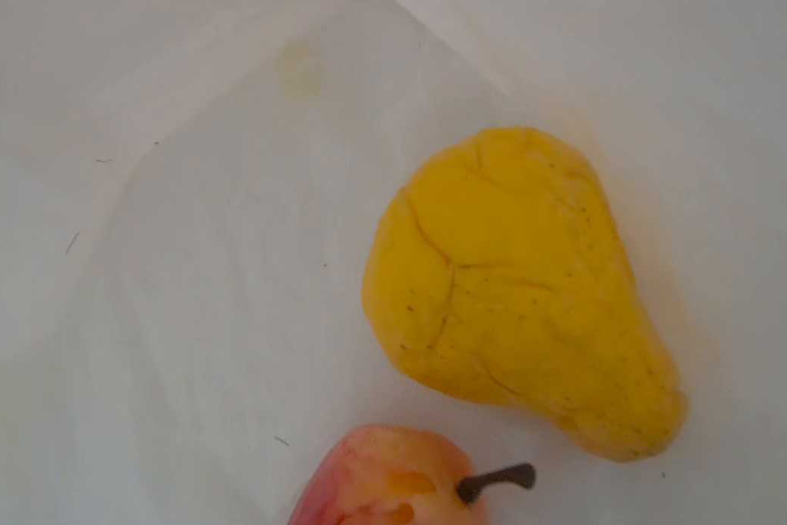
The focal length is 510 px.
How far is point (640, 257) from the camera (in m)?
0.152
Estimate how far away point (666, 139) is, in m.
0.159
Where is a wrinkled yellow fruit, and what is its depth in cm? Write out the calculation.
Position in the image: (504, 309)
Opposite edges: (394, 365), (629, 268)
Span in the image = sqrt((629 - 394)**2 + (365 - 268)**2) = 254 px
Real span ~ 6.5 cm
Depth = focal length * real span / span in the image = 510 * 6.5 / 254 = 13.1 cm
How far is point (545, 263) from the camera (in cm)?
12.5
